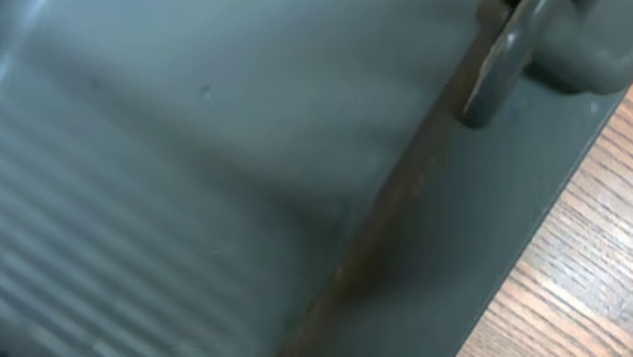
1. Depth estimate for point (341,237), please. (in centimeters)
32.1 cm.
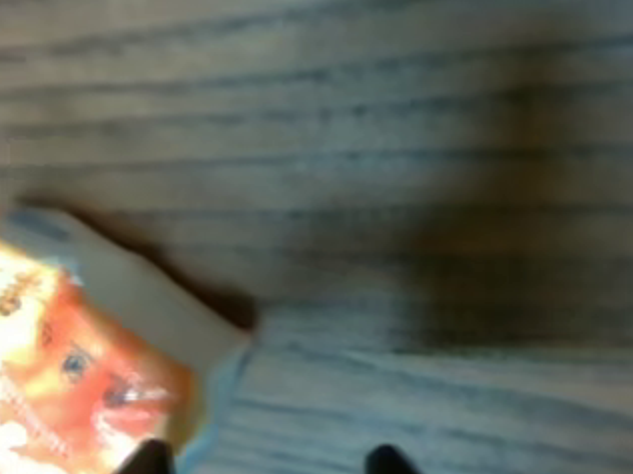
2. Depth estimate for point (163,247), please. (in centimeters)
11.8 cm.
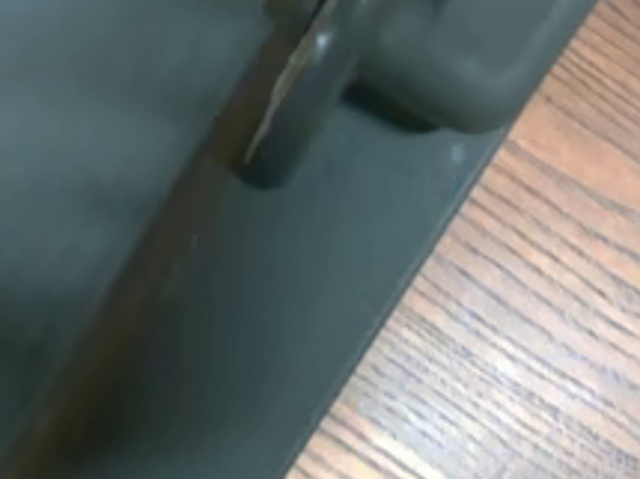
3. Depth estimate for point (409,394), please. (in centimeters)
33.7 cm.
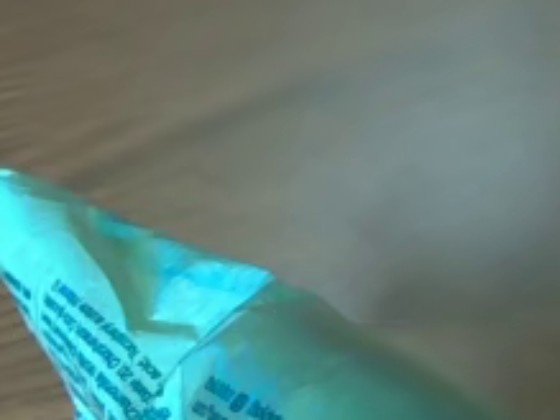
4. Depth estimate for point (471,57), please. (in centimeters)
35.0 cm.
